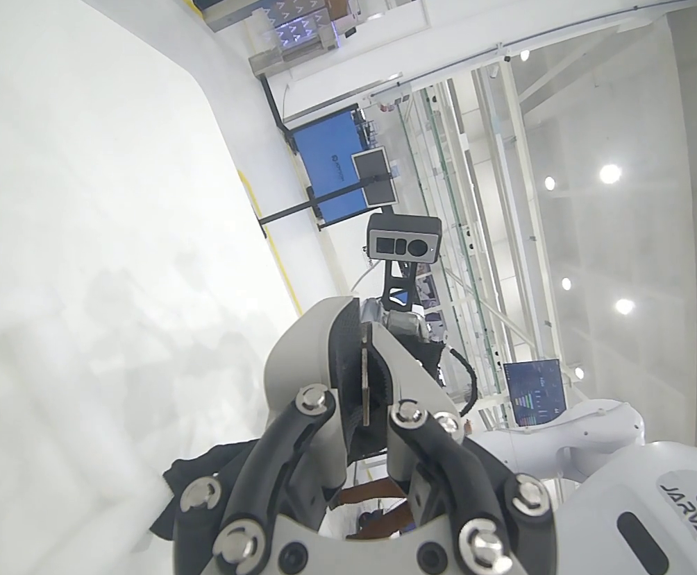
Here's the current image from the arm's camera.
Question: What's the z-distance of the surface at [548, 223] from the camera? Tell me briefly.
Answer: In this image, the depth of the surface at [548, 223] is roughly 5.234 m.

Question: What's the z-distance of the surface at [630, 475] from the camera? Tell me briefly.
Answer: In this image, the depth of the surface at [630, 475] is roughly 0.321 m.

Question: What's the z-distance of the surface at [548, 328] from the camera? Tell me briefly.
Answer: In this image, the depth of the surface at [548, 328] is roughly 5.368 m.

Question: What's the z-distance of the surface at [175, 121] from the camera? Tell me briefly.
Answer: In this image, the depth of the surface at [175, 121] is roughly 0.520 m.

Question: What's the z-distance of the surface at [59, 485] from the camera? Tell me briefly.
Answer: In this image, the depth of the surface at [59, 485] is roughly 0.177 m.

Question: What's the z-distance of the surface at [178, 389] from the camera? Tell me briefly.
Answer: In this image, the depth of the surface at [178, 389] is roughly 0.328 m.

